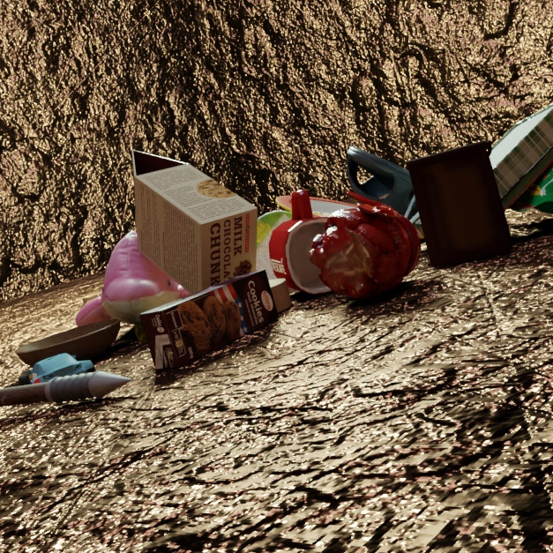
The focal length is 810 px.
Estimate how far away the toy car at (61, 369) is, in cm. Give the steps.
Endpoints: (18, 378), (92, 362)
True span ~ 7.3 cm
Apparent span = sqrt((92 - 18)**2 + (378 - 362)**2) = 76 px
Distance = focal length * true span / apparent span = 810 * 7.3 / 76 = 77.8 cm
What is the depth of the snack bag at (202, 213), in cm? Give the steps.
Endpoints: (190, 165), (190, 293)
True span ~ 14.5 cm
Apparent span = 293 - 165 = 128 px
Distance = focal length * true span / apparent span = 810 * 14.5 / 128 = 91.8 cm
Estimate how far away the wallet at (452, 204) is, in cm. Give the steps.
Endpoints: (448, 150), (475, 260)
True span ~ 11.7 cm
Apparent span = sqrt((475 - 448)**2 + (260 - 150)**2) = 113 px
Distance = focal length * true span / apparent span = 810 * 11.7 / 113 = 83.9 cm
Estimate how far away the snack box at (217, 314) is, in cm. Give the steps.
Endpoints: (147, 344), (274, 297)
True span ~ 12.6 cm
Apparent span = sqrt((274 - 147)**2 + (344 - 297)**2) = 135 px
Distance = focal length * true span / apparent span = 810 * 12.6 / 135 = 75.6 cm
